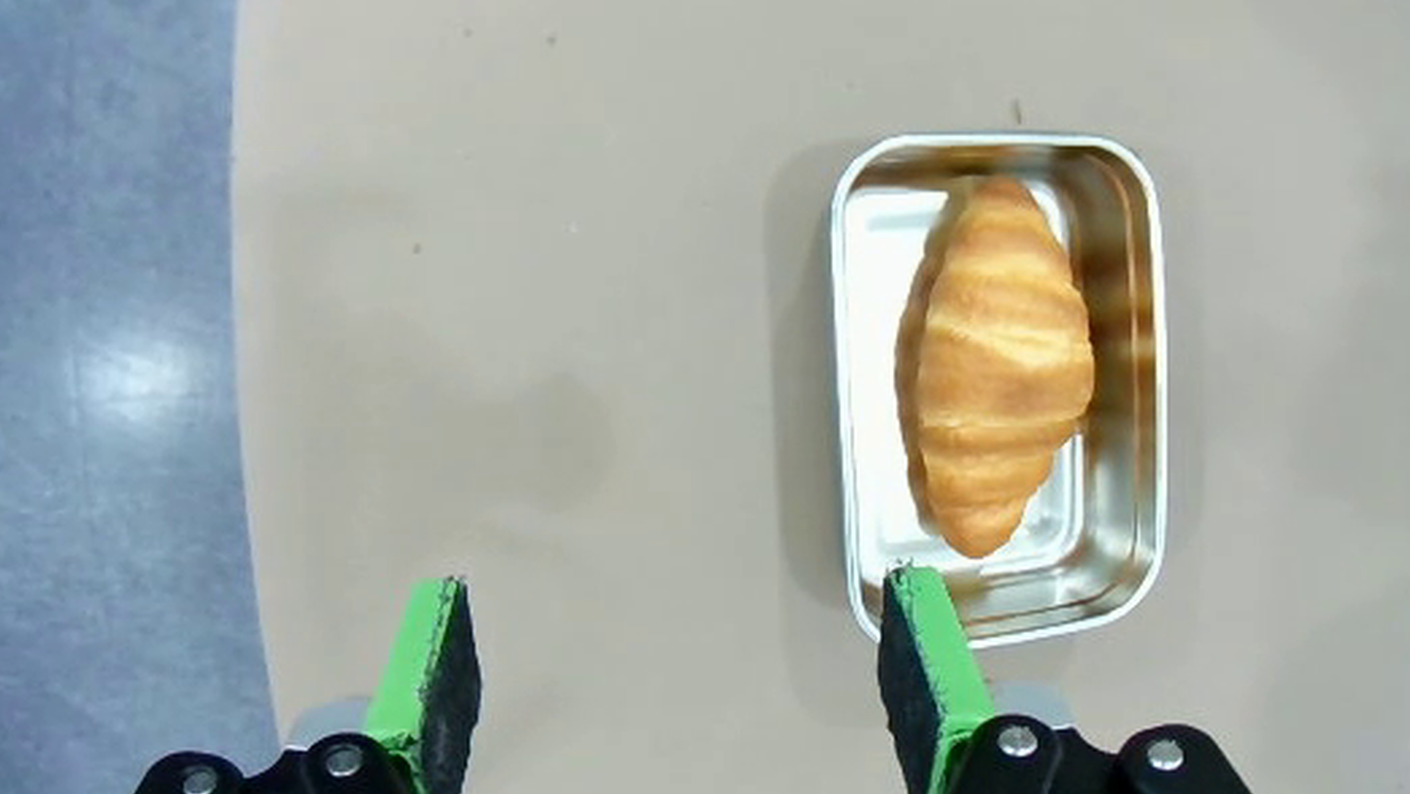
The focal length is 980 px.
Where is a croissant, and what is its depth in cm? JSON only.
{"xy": [995, 360], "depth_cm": 34.6}
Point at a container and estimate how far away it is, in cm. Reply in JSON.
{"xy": [1079, 563], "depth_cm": 39.1}
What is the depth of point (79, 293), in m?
1.13
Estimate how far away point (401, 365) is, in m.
0.36
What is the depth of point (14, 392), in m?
1.12
